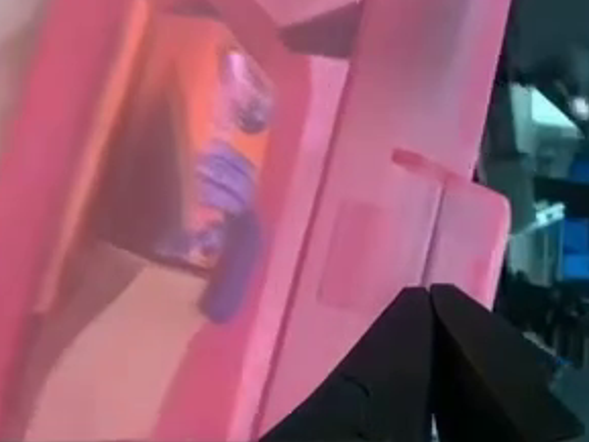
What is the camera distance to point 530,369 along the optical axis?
0.235ft

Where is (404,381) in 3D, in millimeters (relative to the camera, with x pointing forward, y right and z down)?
(71, 12, 17)

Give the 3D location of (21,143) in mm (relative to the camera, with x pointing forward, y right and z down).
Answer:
(222, -87, -25)

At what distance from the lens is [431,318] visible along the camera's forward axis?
0.297ft

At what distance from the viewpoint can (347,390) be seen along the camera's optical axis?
7.0 cm

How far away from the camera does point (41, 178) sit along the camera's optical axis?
221 mm

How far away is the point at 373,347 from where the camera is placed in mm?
81

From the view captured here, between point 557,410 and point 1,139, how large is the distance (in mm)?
220

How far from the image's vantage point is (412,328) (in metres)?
0.086

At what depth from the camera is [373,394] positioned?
6.8 centimetres

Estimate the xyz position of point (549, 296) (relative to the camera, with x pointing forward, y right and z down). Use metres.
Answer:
(0.878, 0.350, 0.104)

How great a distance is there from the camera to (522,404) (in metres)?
0.064

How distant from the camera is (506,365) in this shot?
7.3cm
